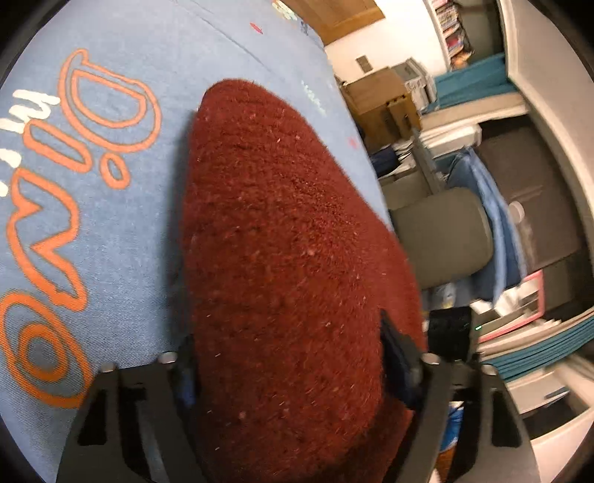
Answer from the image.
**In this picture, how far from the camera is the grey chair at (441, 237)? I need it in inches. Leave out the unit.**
35.4

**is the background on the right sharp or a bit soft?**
a bit soft and blurry

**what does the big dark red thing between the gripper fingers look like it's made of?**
it looks like a soft, fuzzy fabric such as fleece or towelling.

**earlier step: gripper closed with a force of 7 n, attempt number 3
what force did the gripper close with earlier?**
7 n

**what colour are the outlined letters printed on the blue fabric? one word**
orange

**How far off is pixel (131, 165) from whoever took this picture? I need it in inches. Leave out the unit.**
4.3

